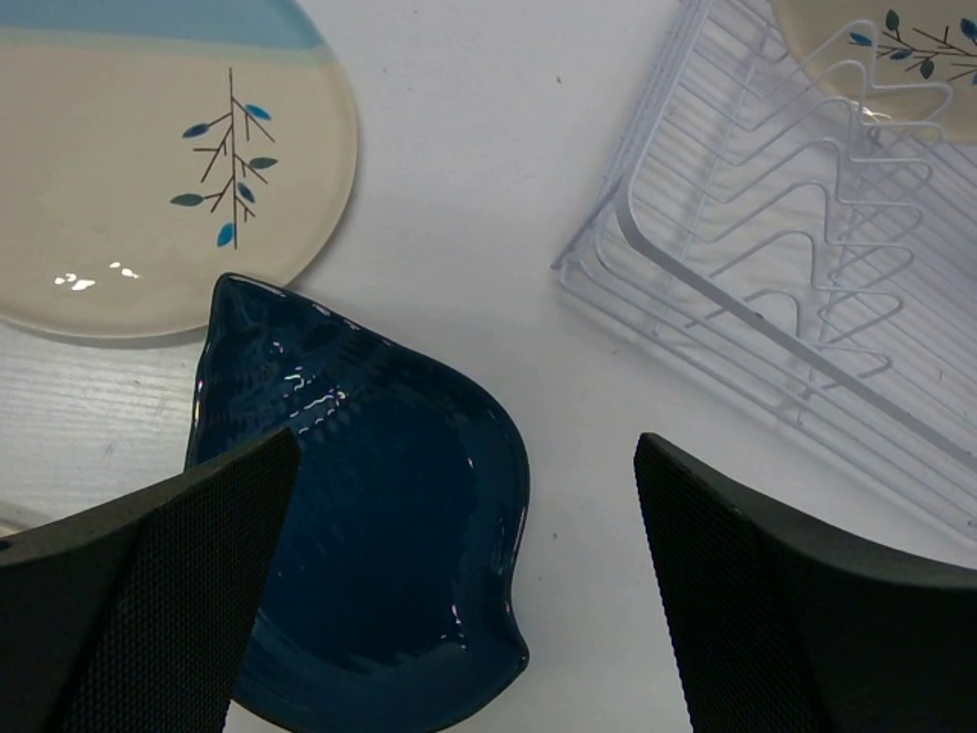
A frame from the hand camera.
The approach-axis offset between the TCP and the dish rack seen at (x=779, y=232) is 24.2 cm.
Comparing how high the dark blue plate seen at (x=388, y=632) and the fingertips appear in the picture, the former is lower.
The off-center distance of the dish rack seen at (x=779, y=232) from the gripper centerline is 19.7 cm to the right.
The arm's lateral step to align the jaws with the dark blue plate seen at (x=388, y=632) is 3.7 cm to the left.
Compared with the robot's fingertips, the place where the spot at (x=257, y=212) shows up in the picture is higher.
